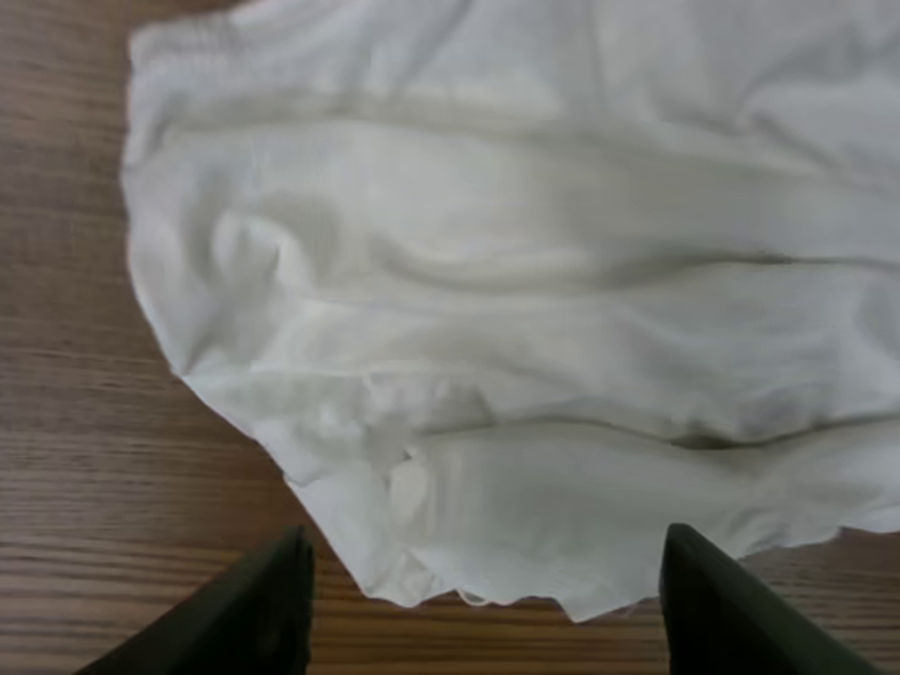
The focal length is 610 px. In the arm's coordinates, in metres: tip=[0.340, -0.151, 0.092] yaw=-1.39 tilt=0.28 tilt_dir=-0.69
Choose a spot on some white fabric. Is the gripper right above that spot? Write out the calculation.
White fabric: pixel (559, 242)
Spot straight below the gripper: (419, 355)
Offset right in the image ~ 0.045 m
Offset up in the image ~ 0.035 m
Image right, in the arm's axes = (cos(yaw), sin(yaw)) = (cos(-1.39), sin(-1.39)) = (0.180, -0.984)
Image up, in the arm's axes = (-sin(yaw), cos(yaw)) = (0.984, 0.180)
Move = offset right * image right + offset up * image up = 0.045 * (0.180, -0.984) + 0.035 * (0.984, 0.180) = (0.043, -0.038) m
Target = tip + move = (0.340, -0.151) + (0.043, -0.038) = (0.383, -0.189) m
Distance to move = sqrt(0.043**2 + (-0.038)**2) = 0.057 m
Lined up (within 0.02 m)? 0.057 >= 0.02, so no
